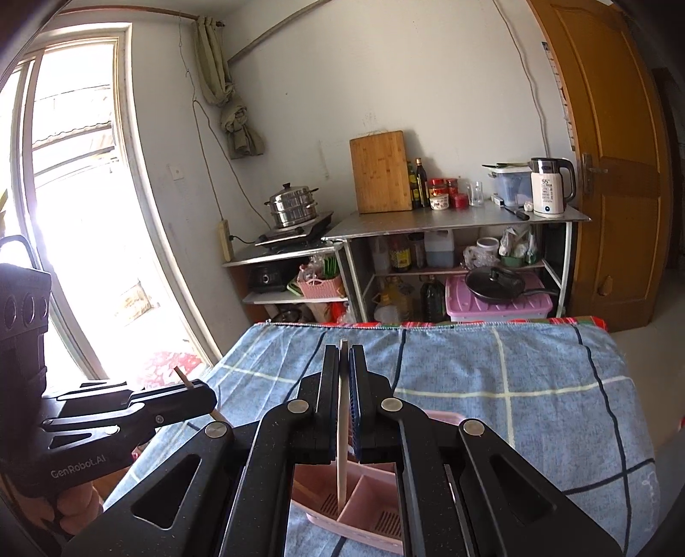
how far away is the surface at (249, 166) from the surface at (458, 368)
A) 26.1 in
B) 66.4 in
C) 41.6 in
B
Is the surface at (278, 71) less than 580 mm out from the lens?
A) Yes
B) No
B
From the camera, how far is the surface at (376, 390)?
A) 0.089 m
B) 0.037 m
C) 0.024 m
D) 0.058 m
A
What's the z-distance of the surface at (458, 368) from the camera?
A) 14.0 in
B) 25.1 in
A
